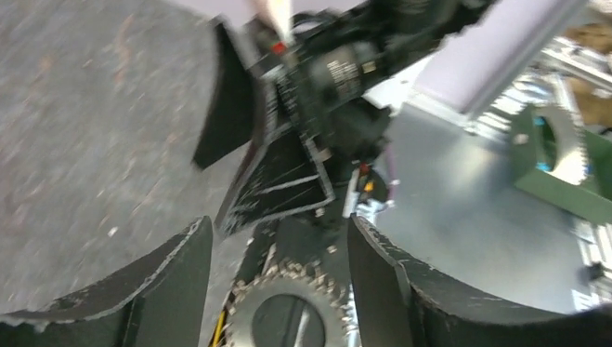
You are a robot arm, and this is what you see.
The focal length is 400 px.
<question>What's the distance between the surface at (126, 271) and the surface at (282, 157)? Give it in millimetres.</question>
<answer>163 mm</answer>
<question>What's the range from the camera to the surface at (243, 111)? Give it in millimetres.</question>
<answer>326 mm</answer>
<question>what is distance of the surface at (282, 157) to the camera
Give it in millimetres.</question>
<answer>248 mm</answer>
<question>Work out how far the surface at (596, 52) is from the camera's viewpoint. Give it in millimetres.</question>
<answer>1233 mm</answer>
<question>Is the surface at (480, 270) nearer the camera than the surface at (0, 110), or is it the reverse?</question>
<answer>the surface at (0, 110)</answer>
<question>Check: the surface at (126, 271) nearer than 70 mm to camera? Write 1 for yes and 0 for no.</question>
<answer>0</answer>
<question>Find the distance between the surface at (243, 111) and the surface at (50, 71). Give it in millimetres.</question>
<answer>398 mm</answer>
